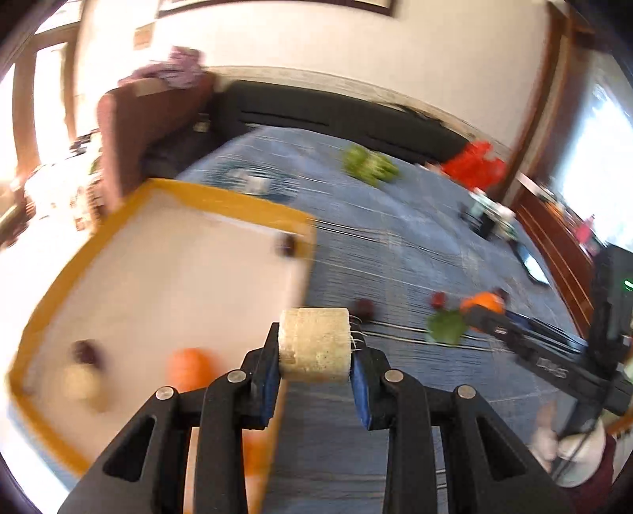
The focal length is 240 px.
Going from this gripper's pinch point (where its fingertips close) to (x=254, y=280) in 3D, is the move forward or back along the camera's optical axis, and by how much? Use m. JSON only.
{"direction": "forward", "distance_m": 0.114}

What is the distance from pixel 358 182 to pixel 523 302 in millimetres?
399

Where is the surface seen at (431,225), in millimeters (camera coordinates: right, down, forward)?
(204, -72, 391)

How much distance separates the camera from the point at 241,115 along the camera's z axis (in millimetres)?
1311

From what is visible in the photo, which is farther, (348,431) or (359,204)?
(359,204)

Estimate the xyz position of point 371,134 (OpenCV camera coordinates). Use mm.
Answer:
(346, -812, 1323)

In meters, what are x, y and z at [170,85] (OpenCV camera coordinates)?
(-0.796, -0.992, 0.879)

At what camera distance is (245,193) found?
365 mm

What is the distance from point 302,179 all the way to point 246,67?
1.601 metres

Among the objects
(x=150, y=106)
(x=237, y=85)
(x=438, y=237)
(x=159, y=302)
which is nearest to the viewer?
(x=159, y=302)

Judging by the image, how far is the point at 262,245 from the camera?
28.2 cm

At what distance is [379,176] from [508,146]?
178.7 cm

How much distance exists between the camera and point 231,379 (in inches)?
2.89

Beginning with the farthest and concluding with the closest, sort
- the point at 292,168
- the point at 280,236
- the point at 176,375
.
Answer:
the point at 292,168
the point at 280,236
the point at 176,375

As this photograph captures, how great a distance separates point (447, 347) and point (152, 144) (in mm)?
1512

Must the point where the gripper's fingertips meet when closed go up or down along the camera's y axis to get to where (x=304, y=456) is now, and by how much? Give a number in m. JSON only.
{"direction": "down", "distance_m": 0.105}

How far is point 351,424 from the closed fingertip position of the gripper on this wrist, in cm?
10.2

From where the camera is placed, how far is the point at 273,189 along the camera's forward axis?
1.258 ft

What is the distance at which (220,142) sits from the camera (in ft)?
4.397

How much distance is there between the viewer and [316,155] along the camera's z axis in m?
0.536

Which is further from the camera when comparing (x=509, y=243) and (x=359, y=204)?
(x=509, y=243)

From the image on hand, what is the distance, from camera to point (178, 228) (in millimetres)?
263

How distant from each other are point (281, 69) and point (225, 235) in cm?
166.7

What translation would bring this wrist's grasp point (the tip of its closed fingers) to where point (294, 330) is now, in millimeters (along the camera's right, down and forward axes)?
(-9, -8, -31)

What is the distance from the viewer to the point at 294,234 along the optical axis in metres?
0.297

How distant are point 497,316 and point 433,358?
9.4 cm

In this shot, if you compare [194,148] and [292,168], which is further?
[194,148]
